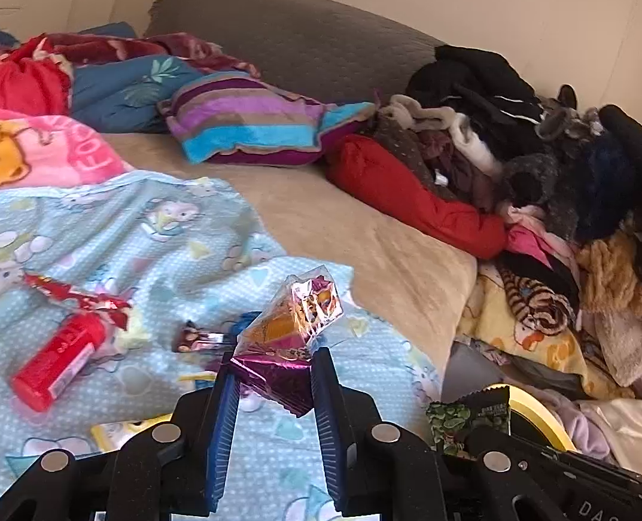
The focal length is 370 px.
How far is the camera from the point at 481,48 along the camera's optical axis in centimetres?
139.0

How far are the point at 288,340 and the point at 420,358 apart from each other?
367mm

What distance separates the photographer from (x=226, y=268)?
0.417 metres

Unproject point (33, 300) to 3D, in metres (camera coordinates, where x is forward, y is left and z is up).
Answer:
(0.242, 0.243, -0.032)

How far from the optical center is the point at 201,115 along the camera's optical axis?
2.186ft

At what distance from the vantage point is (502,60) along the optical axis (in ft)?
3.388

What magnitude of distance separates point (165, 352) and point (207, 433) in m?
0.242

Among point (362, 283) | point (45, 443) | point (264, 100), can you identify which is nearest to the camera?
point (45, 443)

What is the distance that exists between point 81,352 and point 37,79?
63.2 centimetres

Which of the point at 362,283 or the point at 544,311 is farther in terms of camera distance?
the point at 544,311

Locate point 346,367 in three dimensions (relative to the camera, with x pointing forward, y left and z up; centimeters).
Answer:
(36.5, -2.8, -10.8)

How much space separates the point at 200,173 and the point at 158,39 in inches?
34.34

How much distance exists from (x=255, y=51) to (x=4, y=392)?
1748 millimetres

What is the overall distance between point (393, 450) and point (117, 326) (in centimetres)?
28.8

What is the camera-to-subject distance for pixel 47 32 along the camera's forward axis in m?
1.680

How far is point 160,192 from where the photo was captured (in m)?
0.502

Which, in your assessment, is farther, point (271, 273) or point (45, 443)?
point (271, 273)

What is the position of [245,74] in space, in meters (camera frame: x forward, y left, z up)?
(0.848, 0.181, 0.481)

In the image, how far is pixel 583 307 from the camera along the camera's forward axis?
0.781 metres

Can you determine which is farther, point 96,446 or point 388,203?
point 388,203

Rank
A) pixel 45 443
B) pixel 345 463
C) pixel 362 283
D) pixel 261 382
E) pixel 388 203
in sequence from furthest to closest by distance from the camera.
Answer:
pixel 388 203, pixel 362 283, pixel 45 443, pixel 261 382, pixel 345 463

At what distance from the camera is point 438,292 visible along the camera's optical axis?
64.2 cm

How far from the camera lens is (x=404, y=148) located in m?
0.893
